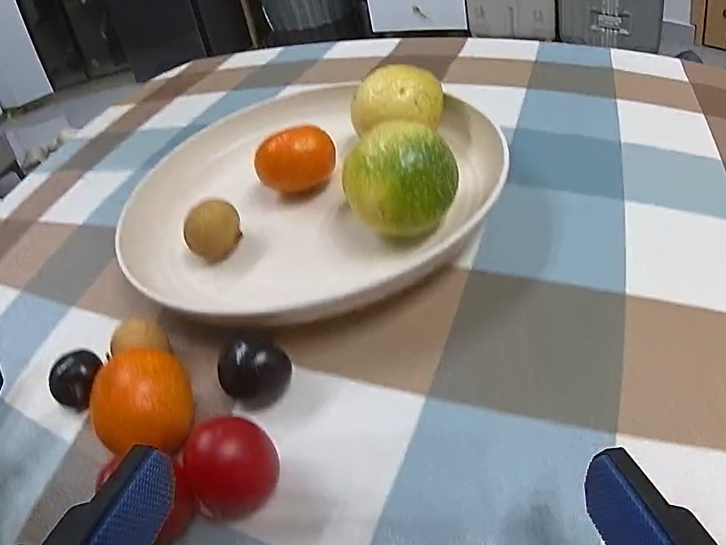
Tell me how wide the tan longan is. 2.9 centimetres
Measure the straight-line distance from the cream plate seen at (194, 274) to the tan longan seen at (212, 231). 2.5 centimetres
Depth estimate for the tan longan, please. 22.8 centimetres
